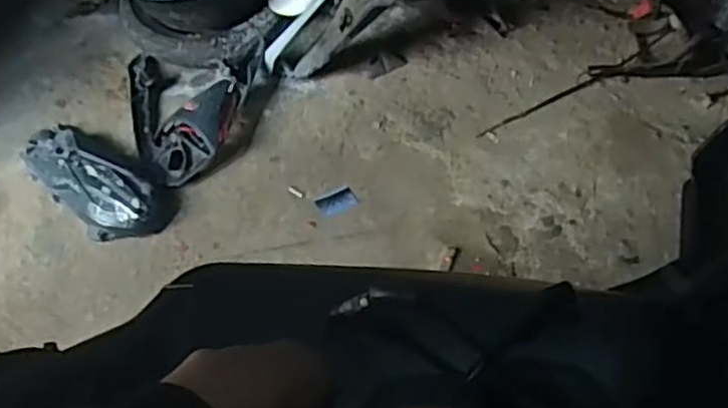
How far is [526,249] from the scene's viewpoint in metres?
1.542

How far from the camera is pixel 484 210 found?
5.231 feet

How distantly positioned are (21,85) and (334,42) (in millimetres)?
833

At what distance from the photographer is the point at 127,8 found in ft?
6.179

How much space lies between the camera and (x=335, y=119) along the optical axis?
5.708 feet

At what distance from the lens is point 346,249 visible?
1.570m

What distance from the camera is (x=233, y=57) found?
5.686 ft

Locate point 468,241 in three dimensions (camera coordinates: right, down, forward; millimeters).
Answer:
(224, 80, 1560)

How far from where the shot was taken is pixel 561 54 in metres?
1.760

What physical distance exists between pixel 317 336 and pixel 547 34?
140.5 centimetres

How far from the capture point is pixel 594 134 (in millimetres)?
1658

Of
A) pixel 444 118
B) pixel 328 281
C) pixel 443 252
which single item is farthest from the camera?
pixel 444 118

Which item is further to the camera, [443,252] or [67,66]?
[67,66]

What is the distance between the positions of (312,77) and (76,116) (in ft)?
1.941

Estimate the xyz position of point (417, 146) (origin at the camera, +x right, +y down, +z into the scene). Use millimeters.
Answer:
(124, -132, 1690)

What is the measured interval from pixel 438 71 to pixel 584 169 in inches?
17.16

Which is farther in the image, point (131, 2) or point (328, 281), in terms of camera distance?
point (131, 2)

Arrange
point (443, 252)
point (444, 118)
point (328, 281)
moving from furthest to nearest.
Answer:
point (444, 118) > point (443, 252) > point (328, 281)

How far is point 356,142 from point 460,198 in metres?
0.282

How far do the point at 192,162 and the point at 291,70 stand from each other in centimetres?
33.3

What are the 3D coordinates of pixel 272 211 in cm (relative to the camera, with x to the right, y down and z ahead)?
(-20.3, 1.6, 163.1)

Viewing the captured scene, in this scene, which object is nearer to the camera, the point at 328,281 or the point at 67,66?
the point at 328,281

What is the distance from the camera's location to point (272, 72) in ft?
5.769
